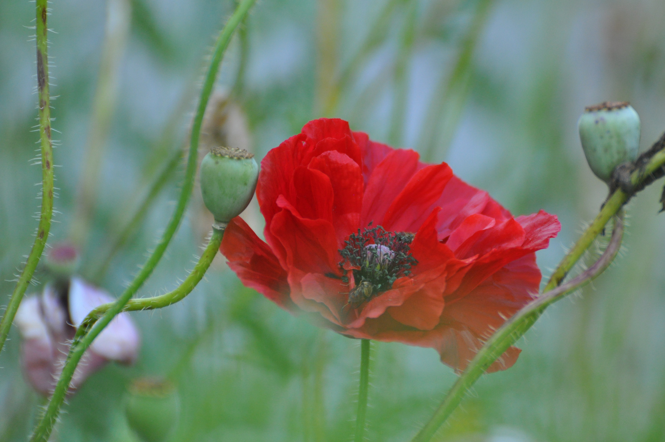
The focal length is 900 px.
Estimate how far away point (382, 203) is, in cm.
24.0
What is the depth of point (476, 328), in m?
0.217
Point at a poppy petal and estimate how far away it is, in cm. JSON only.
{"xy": [342, 190], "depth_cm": 22.1}
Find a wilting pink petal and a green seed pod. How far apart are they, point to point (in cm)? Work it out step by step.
Wilting pink petal: at (113, 332), depth ≈ 26.1 cm
Green seed pod: at (609, 136), depth ≈ 19.3 cm
Offset in the image plane ≈ 13.2 cm
Depth offset = 26.1 - 19.3 = 6.8 cm
Total distance = sqrt(offset in the image plane^2 + depth offset^2) = sqrt(13.2^2 + 6.8^2) = 14.8 cm
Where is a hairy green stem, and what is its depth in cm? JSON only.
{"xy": [160, 298], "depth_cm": 19.5}
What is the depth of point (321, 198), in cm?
21.6
